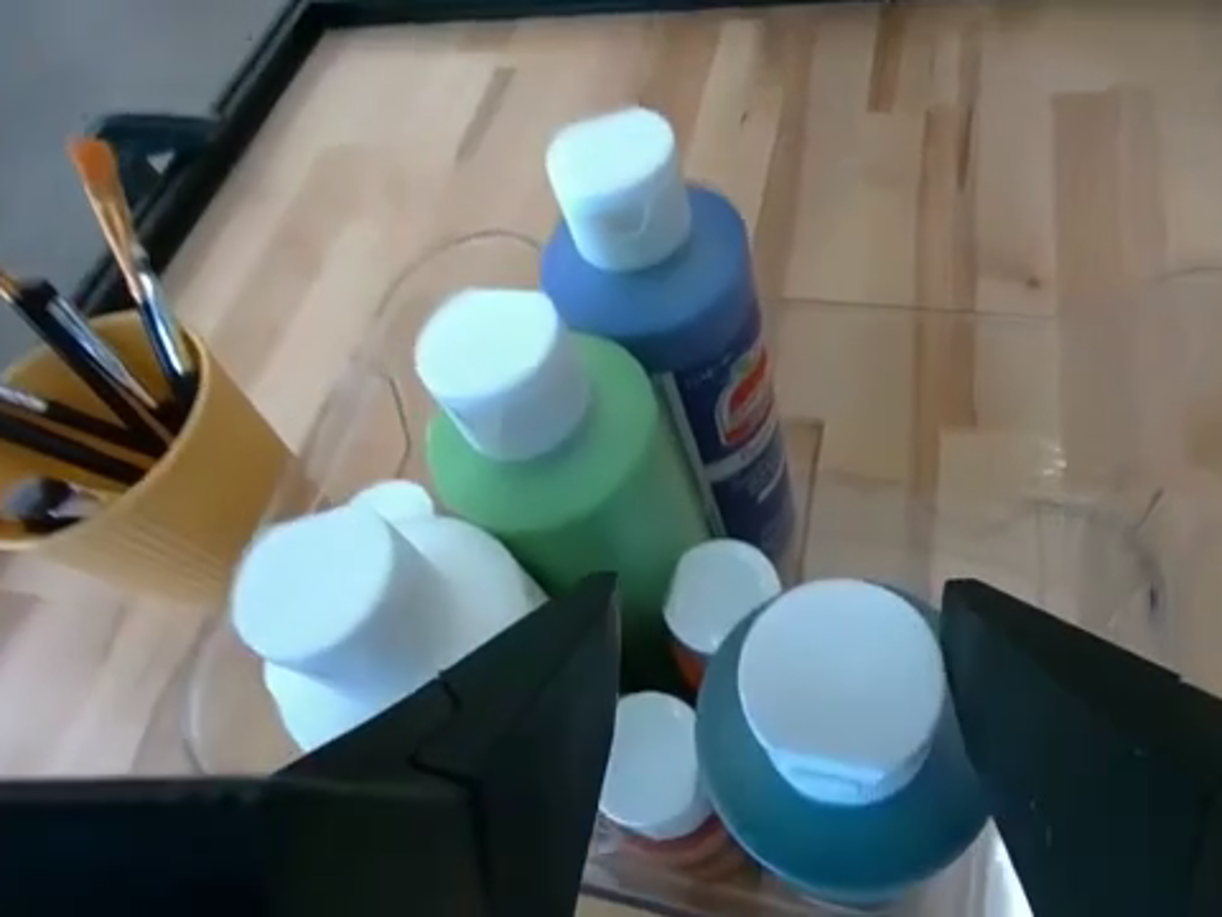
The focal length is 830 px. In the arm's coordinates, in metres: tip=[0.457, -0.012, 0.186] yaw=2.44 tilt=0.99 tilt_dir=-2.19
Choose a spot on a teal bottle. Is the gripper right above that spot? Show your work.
Teal bottle: at (841, 701)
Going straight down, the gripper lands at: (784, 617)
Gap right in the picture ≈ 0.005 m
Gap up in the picture ≈ -0.011 m
Picture right, in the arm's axes = (cos(yaw), sin(yaw)) = (cos(2.44), sin(2.44)) = (-0.764, 0.645)
Picture up, in the arm's axes = (-sin(yaw), cos(yaw)) = (-0.645, -0.764)
Move = gap right × picture right + gap up × picture up = 0.005 × (-0.764, 0.645) + (-0.011) × (-0.645, -0.764) = (0.003, 0.012) m
Goal = tip + move = (0.457, -0.012) + (0.003, 0.012) = (0.460, 0.000) m
Length of the move = √(0.003² + 0.012²) = 0.012 m
Lined up (within 0.02 m)? 0.012 < 0.02, so yes
